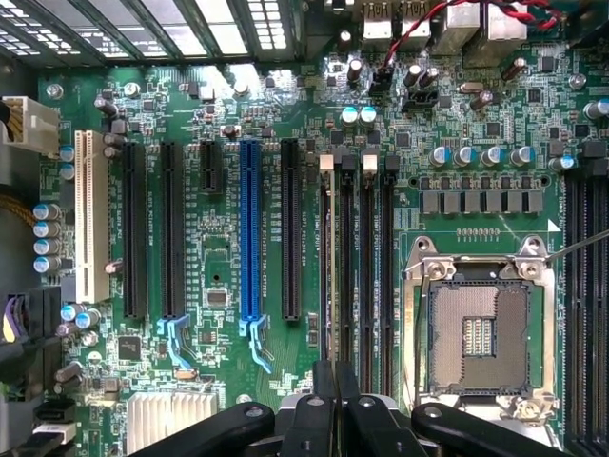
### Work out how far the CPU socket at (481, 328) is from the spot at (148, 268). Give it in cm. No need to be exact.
18 centimetres.

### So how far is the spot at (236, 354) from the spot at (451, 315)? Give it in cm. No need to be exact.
11 centimetres.

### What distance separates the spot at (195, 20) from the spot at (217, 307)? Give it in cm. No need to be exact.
13 centimetres.

